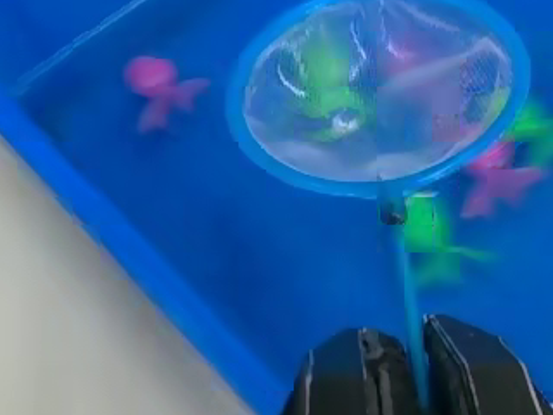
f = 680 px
Who is nearer to the camera, the spot at (227,331) or the spot at (137,52)?

Measured from the camera, the closer of the spot at (227,331) and the spot at (137,52) is the spot at (227,331).

Where along the depth axis is the spot at (76,19), counting from the camera?

As far as I can tell, the spot at (76,19) is 29.9 centimeters from the camera.

The spot at (95,360) is how far from the camera?

From where the picture was taken, the spot at (95,360) is about 27.0 centimeters away.

I want to know how far the spot at (56,57) is from the camera.

The spot at (56,57) has a depth from the camera of 30.1 centimeters.

depth from camera for the spot at (94,346)

Measured from the camera, the spot at (94,346) is 27.4 centimeters away.

Find the distance between the spot at (177,279) and the camera.

The camera is separated from the spot at (177,279) by 19.6 centimeters.

how far between the spot at (177,279) and the spot at (94,346)

Measured in 3D, the distance from the spot at (177,279) to the spot at (94,346) is 9.6 centimeters.

